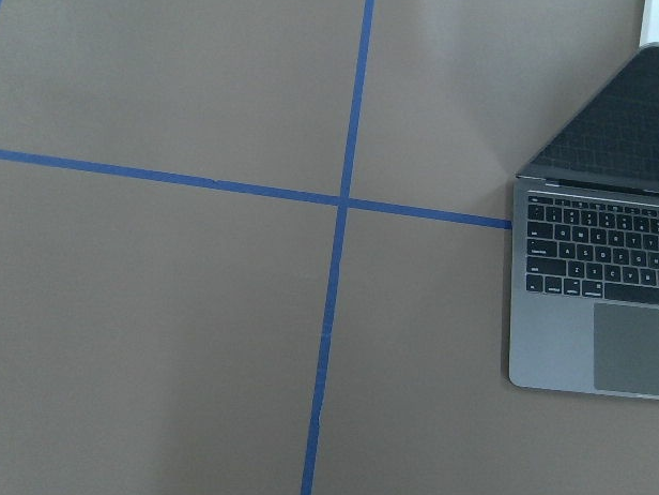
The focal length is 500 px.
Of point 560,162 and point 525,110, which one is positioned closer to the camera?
point 560,162

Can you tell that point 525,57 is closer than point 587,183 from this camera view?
No

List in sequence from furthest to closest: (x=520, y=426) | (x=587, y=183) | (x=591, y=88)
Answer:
(x=591, y=88), (x=587, y=183), (x=520, y=426)

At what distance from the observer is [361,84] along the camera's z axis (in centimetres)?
53.5

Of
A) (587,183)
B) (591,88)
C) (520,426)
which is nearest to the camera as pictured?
(520,426)

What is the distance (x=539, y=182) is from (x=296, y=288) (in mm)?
275

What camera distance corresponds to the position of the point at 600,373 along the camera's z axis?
0.48 metres

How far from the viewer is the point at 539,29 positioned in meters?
0.56

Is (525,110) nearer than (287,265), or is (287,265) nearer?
(287,265)

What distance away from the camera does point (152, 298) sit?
1.574 feet

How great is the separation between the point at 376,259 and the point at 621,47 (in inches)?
14.88

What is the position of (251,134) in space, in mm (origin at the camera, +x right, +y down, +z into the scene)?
(-81, -117, 517)

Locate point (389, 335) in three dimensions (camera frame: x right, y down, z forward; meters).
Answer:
(0.059, 0.086, 0.484)

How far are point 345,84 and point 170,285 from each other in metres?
0.28

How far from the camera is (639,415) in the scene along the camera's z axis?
481 mm

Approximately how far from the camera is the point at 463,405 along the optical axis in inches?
18.70

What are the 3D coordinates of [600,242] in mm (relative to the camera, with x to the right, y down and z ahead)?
(277, -5, 505)

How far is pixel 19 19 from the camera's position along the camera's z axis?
20.79 inches

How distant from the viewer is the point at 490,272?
0.50 meters

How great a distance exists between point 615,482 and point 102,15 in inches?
27.70

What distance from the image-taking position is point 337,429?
465 millimetres

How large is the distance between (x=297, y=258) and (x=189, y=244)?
0.11 m

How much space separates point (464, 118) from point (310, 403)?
335 mm
